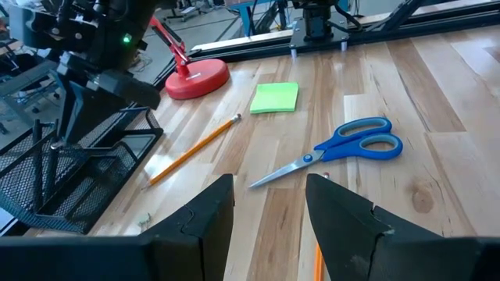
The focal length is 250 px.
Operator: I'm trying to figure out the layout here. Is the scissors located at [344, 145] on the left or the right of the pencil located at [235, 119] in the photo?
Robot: right
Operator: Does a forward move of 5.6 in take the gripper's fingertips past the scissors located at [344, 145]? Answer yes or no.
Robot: no
